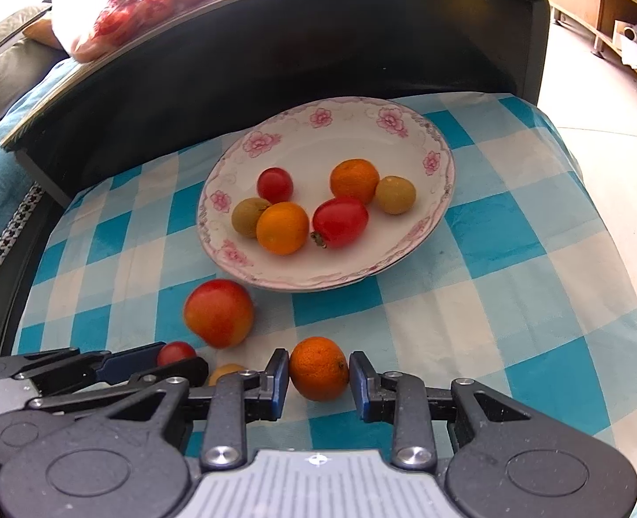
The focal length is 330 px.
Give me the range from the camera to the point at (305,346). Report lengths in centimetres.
13.5 centimetres
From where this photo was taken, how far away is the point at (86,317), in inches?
9.6 inches
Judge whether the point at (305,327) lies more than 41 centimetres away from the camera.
nope
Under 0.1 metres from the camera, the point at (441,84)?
nope
